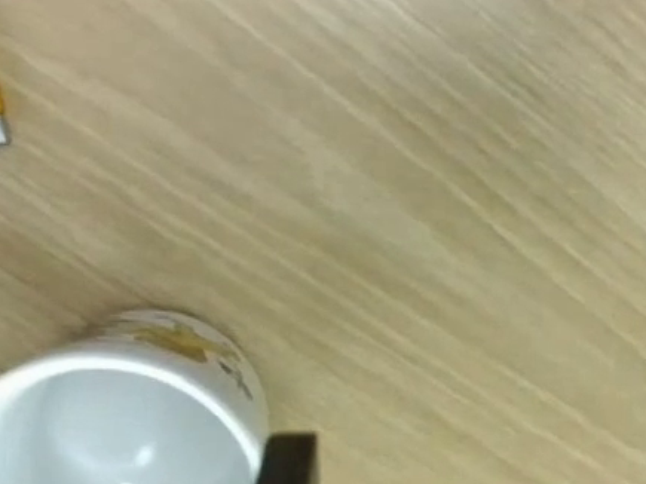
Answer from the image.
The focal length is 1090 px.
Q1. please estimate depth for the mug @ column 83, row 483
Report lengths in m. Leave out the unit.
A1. 0.376

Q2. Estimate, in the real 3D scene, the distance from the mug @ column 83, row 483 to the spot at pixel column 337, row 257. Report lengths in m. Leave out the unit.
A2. 0.117

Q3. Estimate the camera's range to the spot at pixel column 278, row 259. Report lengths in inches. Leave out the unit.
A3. 14.7

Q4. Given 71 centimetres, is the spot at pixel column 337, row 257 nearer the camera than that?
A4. Yep

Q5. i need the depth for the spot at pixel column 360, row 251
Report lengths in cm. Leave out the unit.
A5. 37.2

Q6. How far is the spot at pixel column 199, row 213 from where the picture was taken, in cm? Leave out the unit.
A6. 37.0

